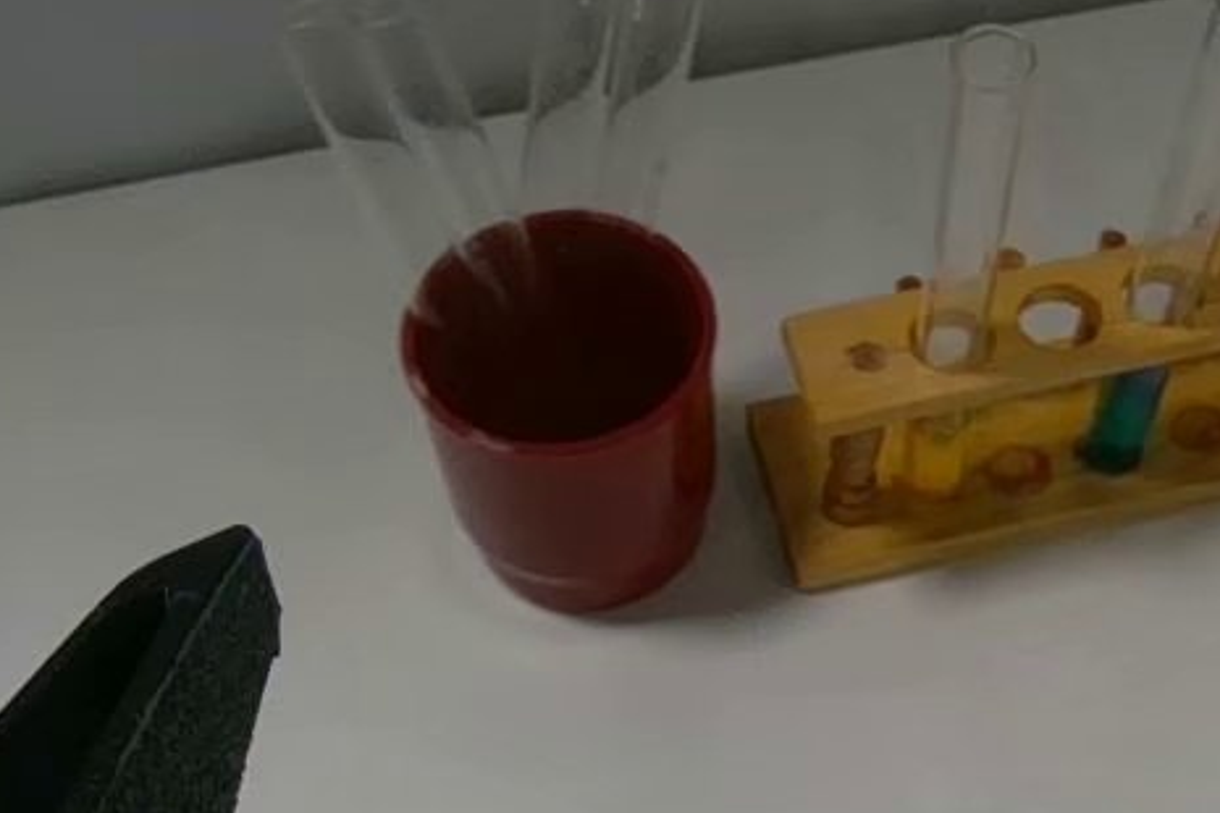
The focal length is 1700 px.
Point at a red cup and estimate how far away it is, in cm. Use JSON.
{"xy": [557, 365], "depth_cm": 49.0}
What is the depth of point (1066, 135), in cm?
59.5
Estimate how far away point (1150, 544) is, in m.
0.514
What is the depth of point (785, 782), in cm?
47.6
